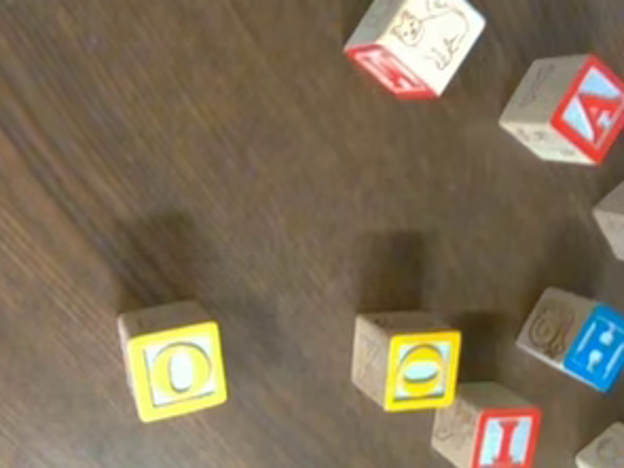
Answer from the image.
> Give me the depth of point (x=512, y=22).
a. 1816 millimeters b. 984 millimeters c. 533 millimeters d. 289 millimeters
d
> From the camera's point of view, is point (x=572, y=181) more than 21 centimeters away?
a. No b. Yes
b
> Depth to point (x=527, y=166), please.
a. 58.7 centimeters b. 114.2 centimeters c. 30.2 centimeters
c
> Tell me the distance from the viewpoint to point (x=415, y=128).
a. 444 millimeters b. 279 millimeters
b
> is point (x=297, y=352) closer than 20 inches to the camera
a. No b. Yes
b
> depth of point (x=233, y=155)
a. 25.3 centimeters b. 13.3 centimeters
a
